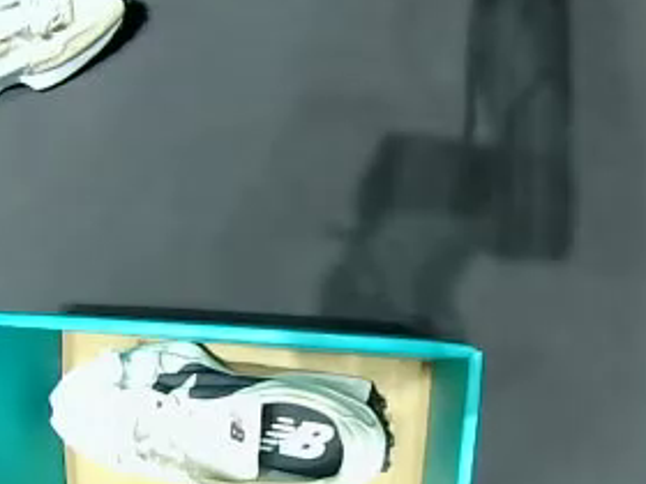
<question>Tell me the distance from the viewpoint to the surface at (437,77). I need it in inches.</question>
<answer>17.6in.</answer>
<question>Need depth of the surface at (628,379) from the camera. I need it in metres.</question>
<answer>0.383m.</answer>
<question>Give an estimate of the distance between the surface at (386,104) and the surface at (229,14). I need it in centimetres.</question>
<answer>20.1cm.</answer>
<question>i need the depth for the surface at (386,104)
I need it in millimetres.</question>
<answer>446mm.</answer>
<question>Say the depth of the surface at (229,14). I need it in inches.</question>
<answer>18.9in.</answer>
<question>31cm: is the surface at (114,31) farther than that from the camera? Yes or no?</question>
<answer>Yes.</answer>
